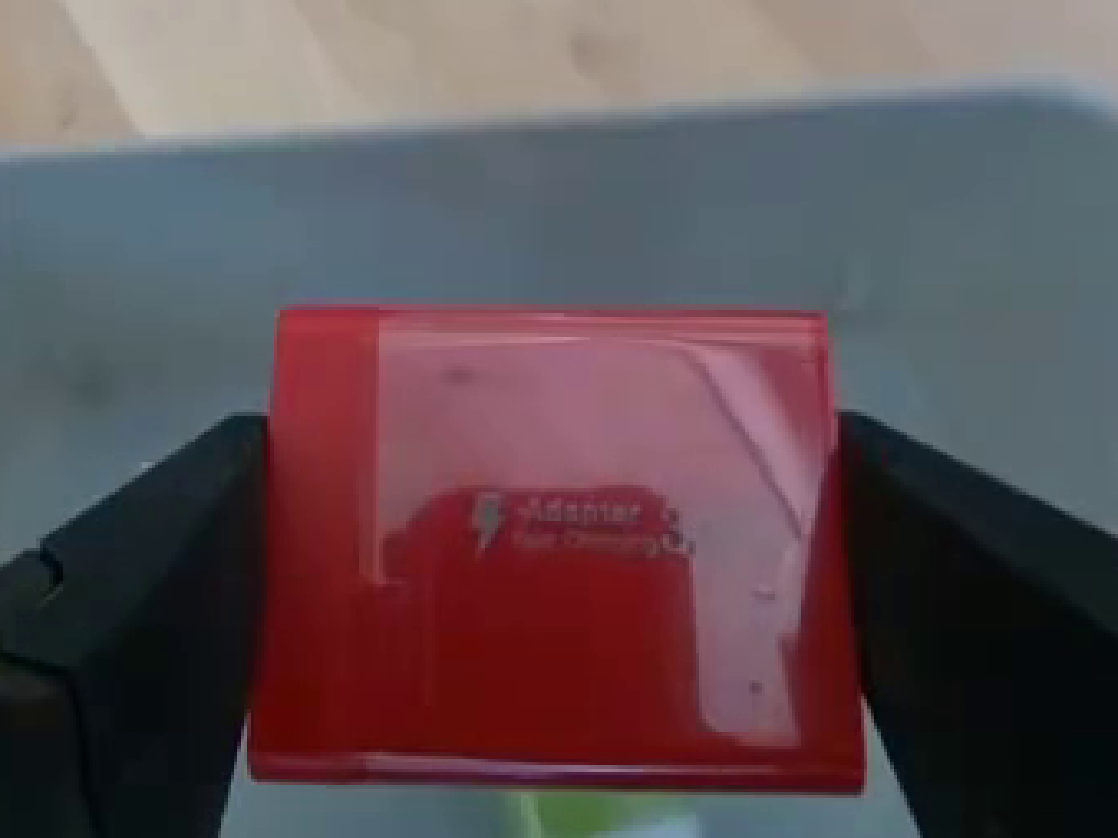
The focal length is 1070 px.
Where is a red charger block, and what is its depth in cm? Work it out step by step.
Location: (559, 582)
Opposite edges: (556, 781), (562, 313)
Apparent size = sqrt((562 - 556)^2 + (781 - 313)^2) = 468 px
True size: about 4.1 cm
Depth = focal length * true size / apparent size = 1070 * 4.1 / 468 = 9.4 cm
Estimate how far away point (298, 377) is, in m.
0.102
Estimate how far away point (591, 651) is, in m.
0.093
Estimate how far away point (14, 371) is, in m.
0.184
